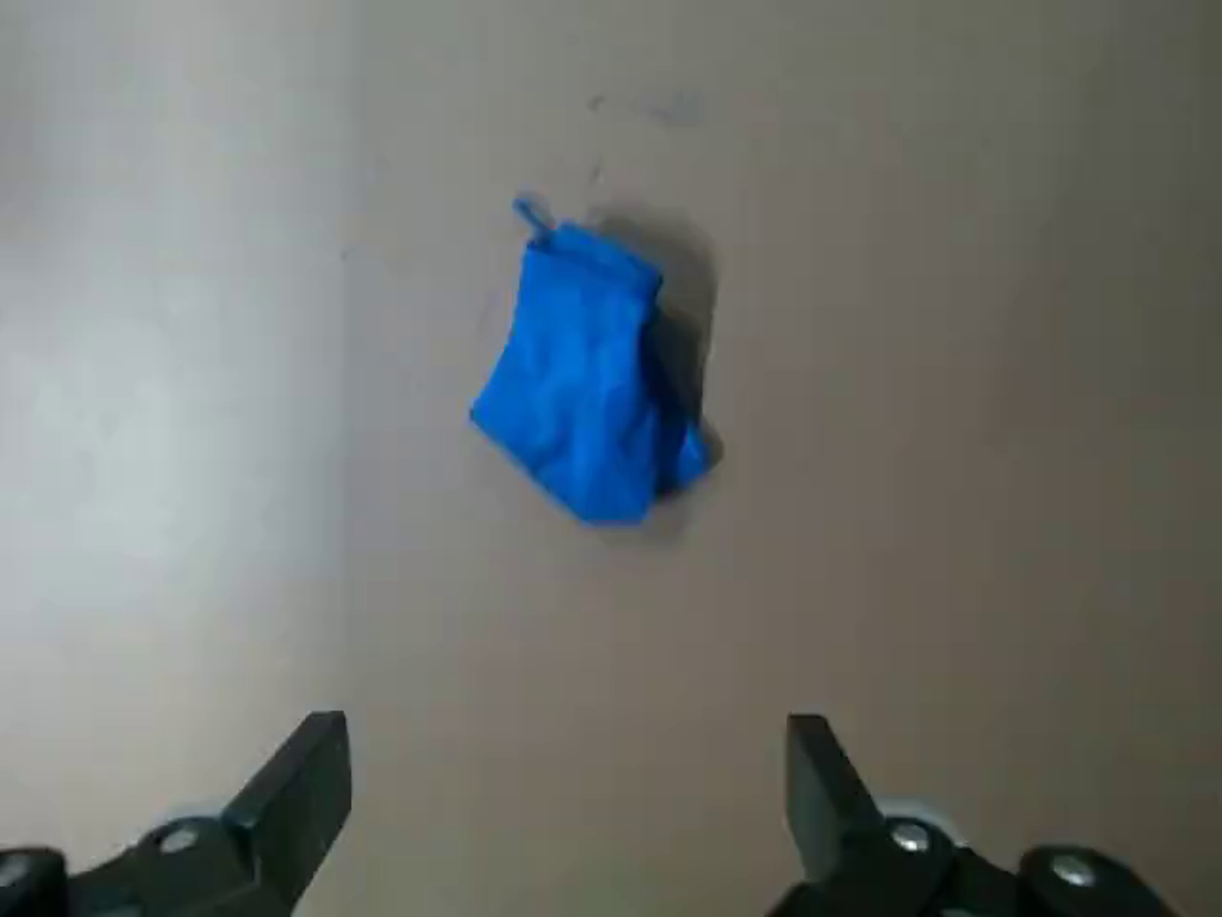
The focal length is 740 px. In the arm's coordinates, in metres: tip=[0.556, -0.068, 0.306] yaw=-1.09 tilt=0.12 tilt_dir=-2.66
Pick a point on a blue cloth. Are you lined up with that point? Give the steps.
Blue cloth: at (579, 402)
Spot straight below the gripper: (599, 451)
Offset right in the image ≈ -0.010 m
Offset up in the image ≈ 0.028 m
Image right, in the arm's axes = (cos(yaw), sin(yaw)) = (cos(-1.09), sin(-1.09)) = (0.462, -0.887)
Image up, in the arm's axes = (-sin(yaw), cos(yaw)) = (0.887, 0.462)
Move = offset right · image right + offset up · image up = -0.010 · (0.462, -0.887) + 0.028 · (0.887, 0.462) = (0.020, 0.022) m
New position = tip + move = (0.556, -0.068) + (0.020, 0.022) = (0.576, -0.046) m
Distance to move = √(0.020² + 0.022²) = 0.030 m
Lined up (within 0.02 m)? 0.030 ≥ 0.02, so no
